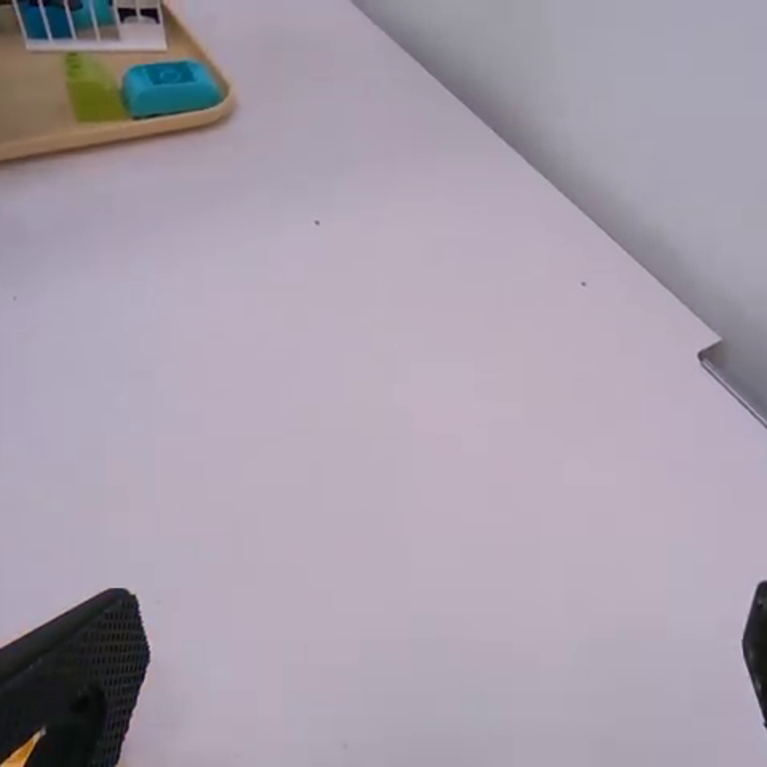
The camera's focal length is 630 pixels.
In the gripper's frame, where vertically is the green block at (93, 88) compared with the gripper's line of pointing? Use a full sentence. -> Viewed through the wrist-mounted camera, the green block at (93, 88) is displaced vertically from the gripper's boresight by 7.3cm up.
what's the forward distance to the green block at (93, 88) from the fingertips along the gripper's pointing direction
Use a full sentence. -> The forward distance from the fingertips along the gripper's pointing direction to the green block at (93, 88) is 37.9cm.
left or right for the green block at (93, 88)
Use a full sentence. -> To reach the green block at (93, 88), the hand has to go left.
